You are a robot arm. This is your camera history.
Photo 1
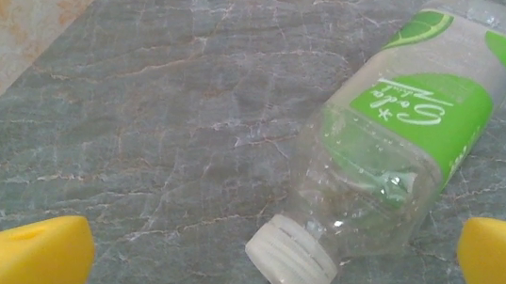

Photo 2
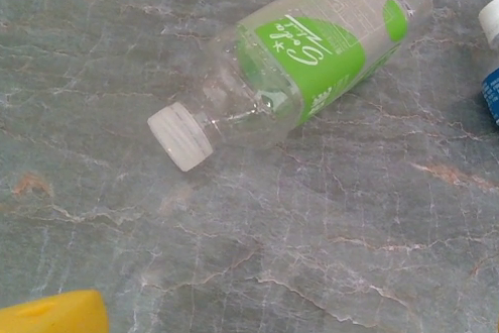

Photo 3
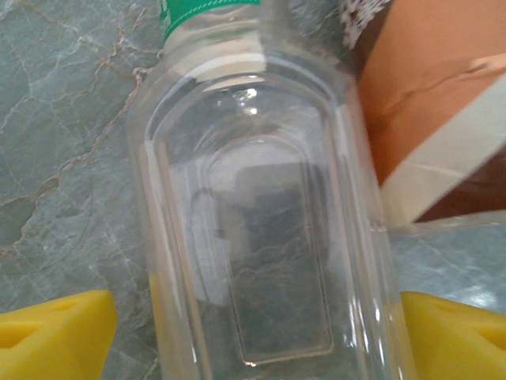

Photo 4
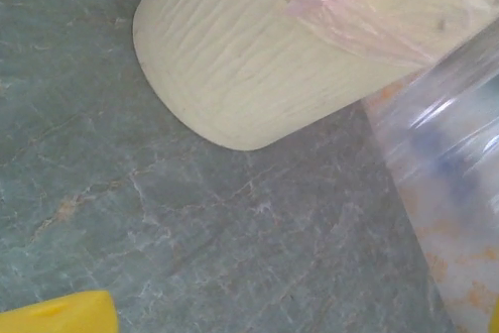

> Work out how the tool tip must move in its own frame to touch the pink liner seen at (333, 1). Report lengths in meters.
Right by 0.019 meters, up by 0.054 meters, forward by 0.217 meters
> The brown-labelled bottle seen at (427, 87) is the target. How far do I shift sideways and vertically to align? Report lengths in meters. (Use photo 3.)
Right by 0.038 meters, up by 0.063 meters
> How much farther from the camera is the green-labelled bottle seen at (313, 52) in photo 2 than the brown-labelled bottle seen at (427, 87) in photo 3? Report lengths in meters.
0.122 meters
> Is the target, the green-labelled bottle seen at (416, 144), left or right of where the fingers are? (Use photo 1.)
Right
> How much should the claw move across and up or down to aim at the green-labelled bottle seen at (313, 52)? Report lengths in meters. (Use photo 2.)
Right by 0.004 meters, up by 0.037 meters
